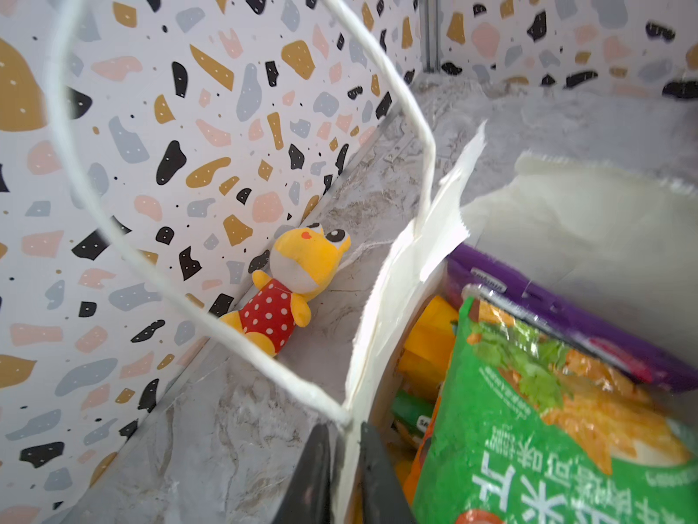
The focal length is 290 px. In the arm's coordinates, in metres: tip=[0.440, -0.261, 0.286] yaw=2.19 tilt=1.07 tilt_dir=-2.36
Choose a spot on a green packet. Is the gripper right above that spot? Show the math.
Green packet: at (557, 444)
Spot straight below the gripper: (344, 445)
Error right in the image ≈ 0.079 m
Error up in the image ≈ 0.002 m
Image right, in the arm's axes = (cos(yaw), sin(yaw)) = (cos(2.19), sin(2.19)) = (-0.580, 0.814)
Image up, in the arm's axes = (-sin(yaw), cos(yaw)) = (-0.814, -0.580)
Move = error right × image right + error up × image up = 0.079 × (-0.580, 0.814) + 0.002 × (-0.814, -0.580) = (-0.047, 0.063) m
New position = tip + move = (0.440, -0.261) + (-0.047, 0.063) = (0.393, -0.198) m
Distance to move = √((-0.047)² + 0.063²) = 0.079 m
Lined up (within 0.02 m)? 0.079 ≥ 0.02, so no
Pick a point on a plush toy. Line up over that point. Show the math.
Plush toy: at (306, 253)
Spot straight below the gripper: (344, 445)
Error right in the image ≈ -0.102 m
Error up in the image ≈ 0.224 m
Image right, in the arm's axes = (cos(yaw), sin(yaw)) = (cos(2.19), sin(2.19)) = (-0.580, 0.814)
Image up, in the arm's axes = (-sin(yaw), cos(yaw)) = (-0.814, -0.580)
Move = error right × image right + error up × image up = -0.102 × (-0.580, 0.814) + 0.224 × (-0.814, -0.580) = (-0.123, -0.213) m
New position = tip + move = (0.440, -0.261) + (-0.123, -0.213) = (0.317, -0.474) m
Distance to move = √((-0.123)² + (-0.213)²) = 0.246 m
Lined up already (within 0.02 m)? 0.246 ≥ 0.02, so no
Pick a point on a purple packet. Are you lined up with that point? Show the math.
Purple packet: at (627, 352)
Spot straight below the gripper: (344, 445)
Error right in the image ≈ 0.142 m
Error up in the image ≈ 0.047 m
Image right, in the arm's axes = (cos(yaw), sin(yaw)) = (cos(2.19), sin(2.19)) = (-0.580, 0.814)
Image up, in the arm's axes = (-sin(yaw), cos(yaw)) = (-0.814, -0.580)
Move = error right × image right + error up × image up = 0.142 × (-0.580, 0.814) + 0.047 × (-0.814, -0.580) = (-0.121, 0.088) m
New position = tip + move = (0.440, -0.261) + (-0.121, 0.088) = (0.319, -0.173) m
Distance to move = √((-0.121)² + 0.088²) = 0.150 m
Lined up (within 0.02 m)? 0.150 ≥ 0.02, so no
